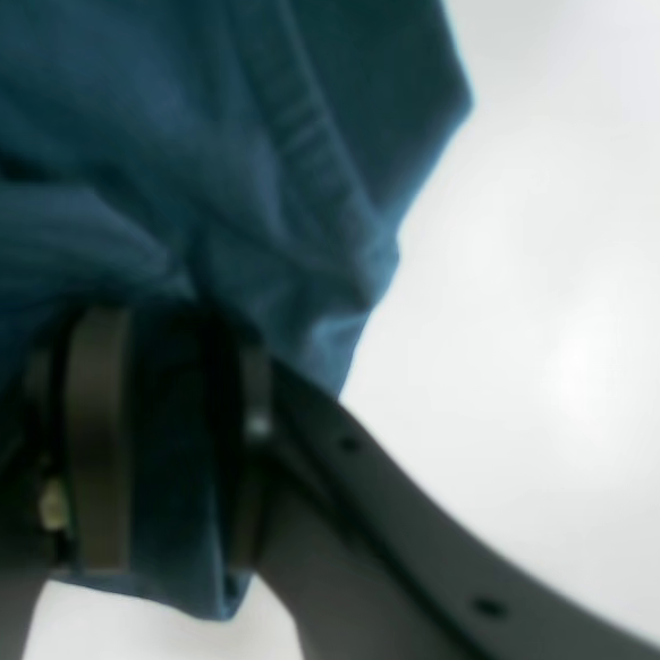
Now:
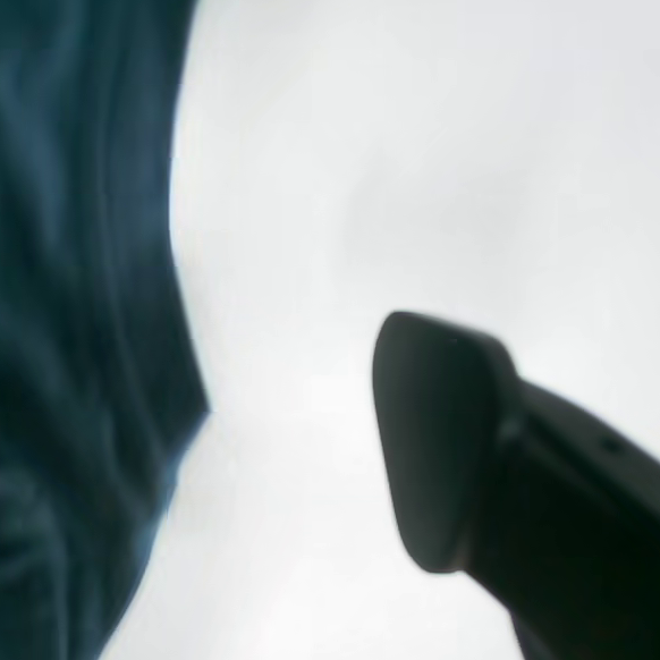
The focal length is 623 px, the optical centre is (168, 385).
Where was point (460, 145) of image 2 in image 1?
out of view
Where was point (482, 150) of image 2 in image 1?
out of view
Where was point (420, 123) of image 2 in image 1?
out of view
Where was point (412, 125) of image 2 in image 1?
out of view
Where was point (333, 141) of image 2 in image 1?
out of view
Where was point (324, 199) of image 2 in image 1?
out of view
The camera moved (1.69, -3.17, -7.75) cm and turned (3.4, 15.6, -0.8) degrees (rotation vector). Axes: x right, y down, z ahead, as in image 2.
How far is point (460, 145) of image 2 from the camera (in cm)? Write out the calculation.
Same point in image 1: out of view, so can't triangulate
Estimated depth ≈ 18.5 cm
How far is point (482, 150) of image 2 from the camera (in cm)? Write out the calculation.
Same point in image 1: out of view, so can't triangulate
Estimated depth ≈ 18.6 cm
